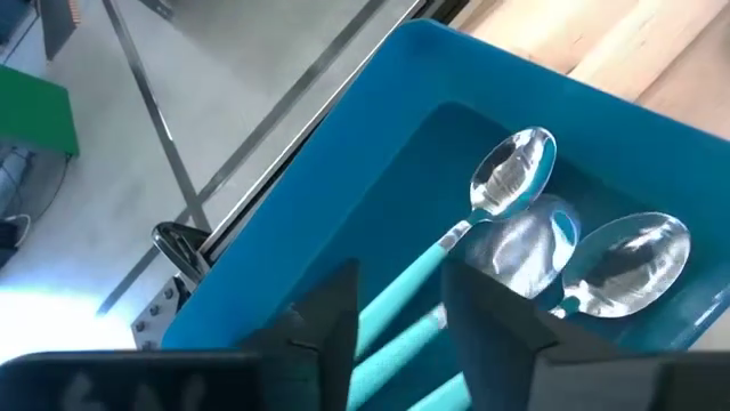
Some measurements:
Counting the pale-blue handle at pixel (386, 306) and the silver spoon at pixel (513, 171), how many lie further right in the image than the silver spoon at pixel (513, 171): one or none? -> none
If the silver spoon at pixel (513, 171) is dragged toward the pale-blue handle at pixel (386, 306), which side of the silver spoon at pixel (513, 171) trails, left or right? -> right
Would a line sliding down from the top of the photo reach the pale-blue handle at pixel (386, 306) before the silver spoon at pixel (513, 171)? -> no
